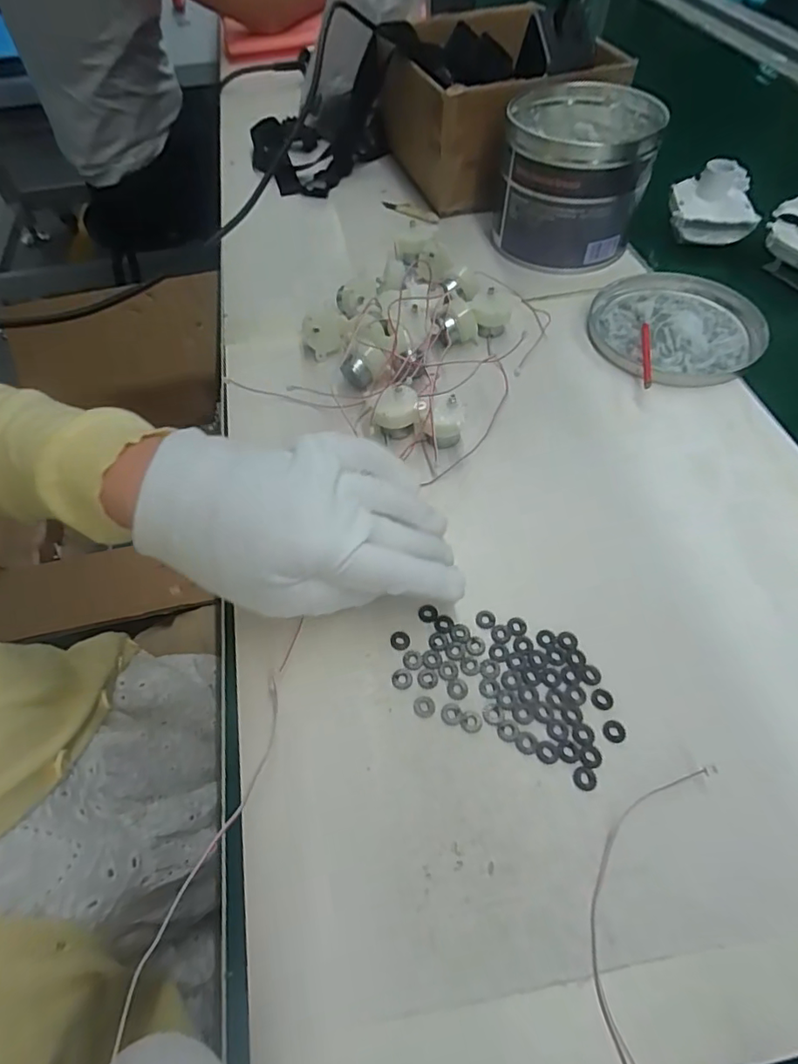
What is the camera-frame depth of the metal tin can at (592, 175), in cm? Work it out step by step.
Opposite edges: (581, 80), (581, 269)
True size parallel to the image plane ≈ 17.1 cm
Size in pixels = 269 − 80 = 189 px
Focal length ≈ 530 px
Distance = focal length × true size ÷ size in pixels = 530 × 17.1 ÷ 189 = 48.0 cm
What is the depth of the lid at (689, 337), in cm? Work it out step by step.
Opposite edges: (588, 312), (767, 348)
True size parallel to the image plane ≈ 14.9 cm
Size in pixels = √((767 − 588)² + (348 − 312)²) = 183 px
Distance = focal length × true size ÷ size in pixels = 530 × 14.9 ÷ 183 = 43.2 cm
